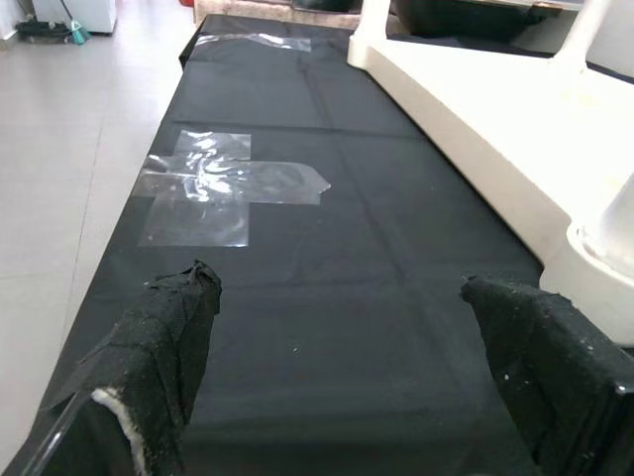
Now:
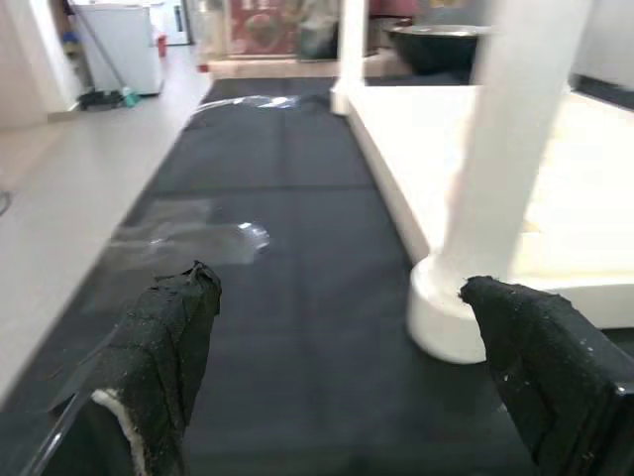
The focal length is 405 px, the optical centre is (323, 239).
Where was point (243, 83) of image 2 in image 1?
[241, 21]
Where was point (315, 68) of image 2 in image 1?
[308, 19]
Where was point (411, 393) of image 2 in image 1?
hidden
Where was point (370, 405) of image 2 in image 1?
hidden
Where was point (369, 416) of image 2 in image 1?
hidden
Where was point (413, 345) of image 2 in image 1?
hidden
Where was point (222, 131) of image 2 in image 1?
[236, 65]
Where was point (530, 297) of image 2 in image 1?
on the gripper
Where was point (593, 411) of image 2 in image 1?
on the gripper
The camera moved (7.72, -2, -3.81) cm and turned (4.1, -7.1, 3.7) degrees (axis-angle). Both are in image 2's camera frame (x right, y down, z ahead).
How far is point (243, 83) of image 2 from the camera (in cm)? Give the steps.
In image 1: (241, 21)
Lens distortion: small
Without the rotation = (241, 21) rotated by (-4.1, 7.1, -3.7) degrees = (282, 64)
Disparity in x = 282 - 243 = 39 px
Pixels from centre = 282 - 323 = -41 px
Depth = (focal length * move right - pixels from centre * move ahead) / disparity = (405 * 7.72 - (-41) * (-3.81)) / 39 = (3126.6 - 156.21) / 39 = 2970.39 / 39 = 76.2 cm
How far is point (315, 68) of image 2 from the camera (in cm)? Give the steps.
In image 1: (308, 19)
Lens distortion: small
Without the rotation = (308, 19) rotated by (-4.1, 7.1, -3.7) degrees = (345, 55)
Disparity in x = 345 - 315 = 30 px
Pixels from centre = 345 - 323 = 22 px
Depth = (focal length * move right - pixels from centre * move ahead) / disparity = (405 * 7.72 - 22 * (-3.81)) / 30 = (3126.6 - (-83.82)) / 30 = 3210.42 / 30 = 107.0 cm
